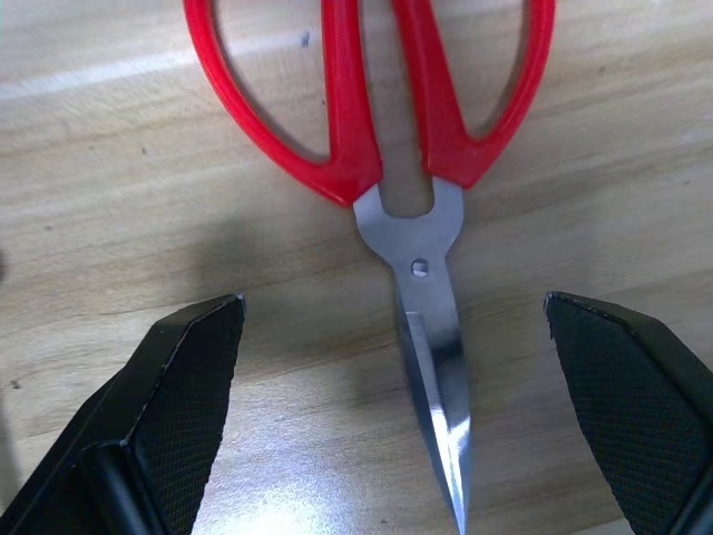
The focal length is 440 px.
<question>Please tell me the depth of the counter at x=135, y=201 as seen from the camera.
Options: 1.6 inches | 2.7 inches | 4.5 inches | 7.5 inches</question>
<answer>4.5 inches</answer>
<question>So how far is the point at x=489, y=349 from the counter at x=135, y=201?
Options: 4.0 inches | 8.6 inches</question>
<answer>4.0 inches</answer>
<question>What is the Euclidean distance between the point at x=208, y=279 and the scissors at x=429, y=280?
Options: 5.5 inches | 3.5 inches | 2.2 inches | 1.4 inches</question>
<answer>2.2 inches</answer>
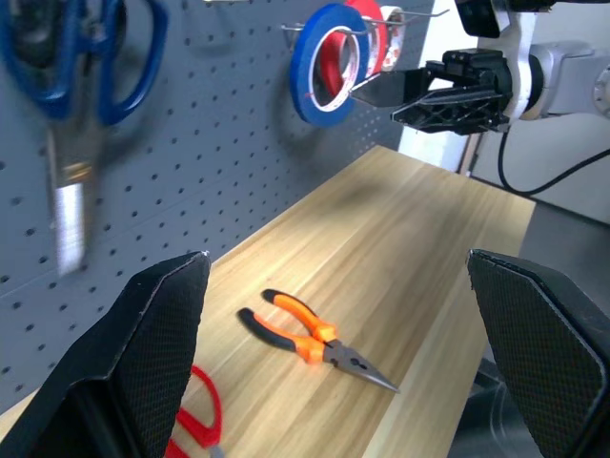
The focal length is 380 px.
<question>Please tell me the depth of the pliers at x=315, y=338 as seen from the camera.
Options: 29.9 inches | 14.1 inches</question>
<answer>14.1 inches</answer>
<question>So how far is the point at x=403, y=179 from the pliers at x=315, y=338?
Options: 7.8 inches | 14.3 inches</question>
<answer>14.3 inches</answer>
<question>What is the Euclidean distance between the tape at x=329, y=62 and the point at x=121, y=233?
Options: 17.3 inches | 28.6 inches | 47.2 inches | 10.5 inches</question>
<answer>10.5 inches</answer>
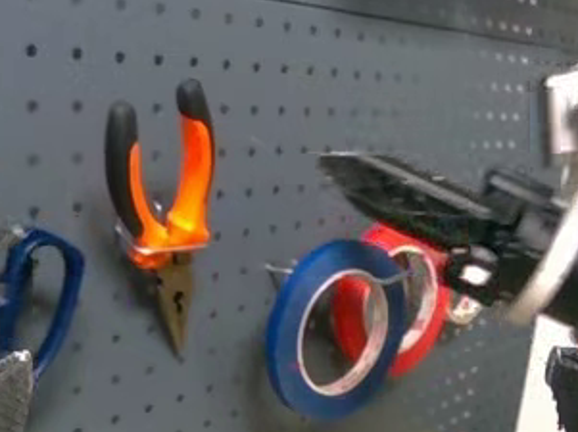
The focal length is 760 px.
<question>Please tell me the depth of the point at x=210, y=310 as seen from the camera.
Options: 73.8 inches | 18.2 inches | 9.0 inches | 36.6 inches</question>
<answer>18.2 inches</answer>
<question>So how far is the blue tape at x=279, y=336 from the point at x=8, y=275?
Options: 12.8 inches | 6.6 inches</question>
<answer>6.6 inches</answer>
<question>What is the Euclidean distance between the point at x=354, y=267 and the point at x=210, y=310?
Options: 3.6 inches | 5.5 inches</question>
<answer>3.6 inches</answer>
